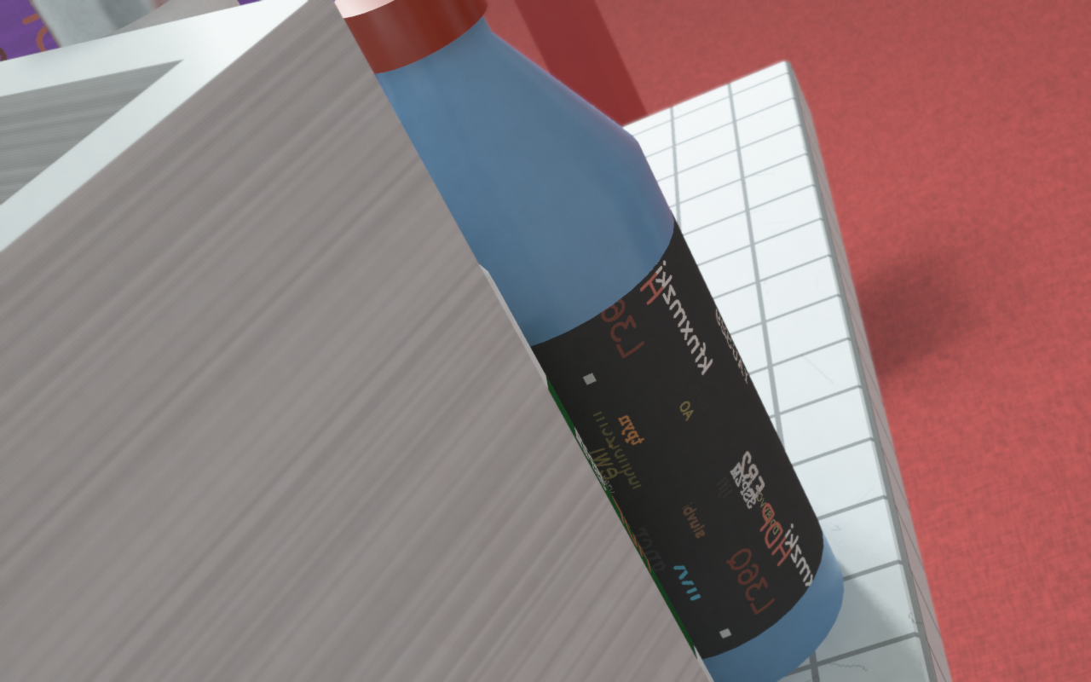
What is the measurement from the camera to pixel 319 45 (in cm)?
19.2

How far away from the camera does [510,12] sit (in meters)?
3.60

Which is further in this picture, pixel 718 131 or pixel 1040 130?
pixel 1040 130

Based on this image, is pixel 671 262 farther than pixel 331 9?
Yes

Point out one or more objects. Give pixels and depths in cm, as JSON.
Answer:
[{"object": "bottle", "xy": [615, 329], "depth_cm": 33.8}]

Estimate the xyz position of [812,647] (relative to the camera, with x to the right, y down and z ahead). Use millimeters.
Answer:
(64, 74, 388)

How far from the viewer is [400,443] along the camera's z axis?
0.20 metres

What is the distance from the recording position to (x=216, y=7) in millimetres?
265

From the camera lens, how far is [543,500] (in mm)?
221

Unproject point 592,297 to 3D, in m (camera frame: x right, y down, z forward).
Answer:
(0.010, -0.009, 0.334)

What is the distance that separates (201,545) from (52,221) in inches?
1.57

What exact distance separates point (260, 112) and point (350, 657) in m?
0.07

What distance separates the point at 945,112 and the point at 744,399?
2036 millimetres

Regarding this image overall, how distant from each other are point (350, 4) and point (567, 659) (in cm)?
15.8

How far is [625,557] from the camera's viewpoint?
0.23 metres

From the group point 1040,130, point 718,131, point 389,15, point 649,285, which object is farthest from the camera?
point 1040,130

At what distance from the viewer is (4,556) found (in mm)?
163

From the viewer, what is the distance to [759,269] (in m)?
0.55
